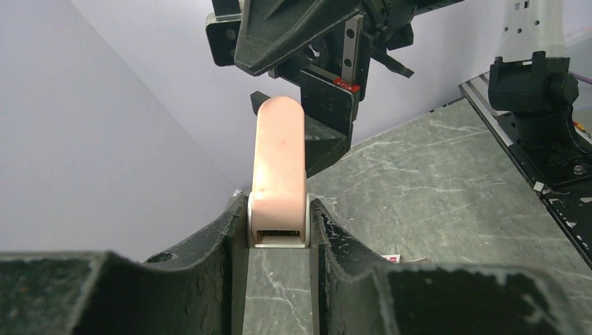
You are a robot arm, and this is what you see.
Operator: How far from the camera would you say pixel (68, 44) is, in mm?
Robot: 682 millimetres
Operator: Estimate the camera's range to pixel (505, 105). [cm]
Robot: 41.5 centimetres
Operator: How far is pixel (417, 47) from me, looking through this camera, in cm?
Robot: 67.6 centimetres
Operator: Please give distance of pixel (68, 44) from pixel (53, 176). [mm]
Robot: 328 millimetres
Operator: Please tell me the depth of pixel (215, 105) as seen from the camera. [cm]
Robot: 83.7 centimetres
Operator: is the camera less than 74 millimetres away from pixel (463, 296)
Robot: yes
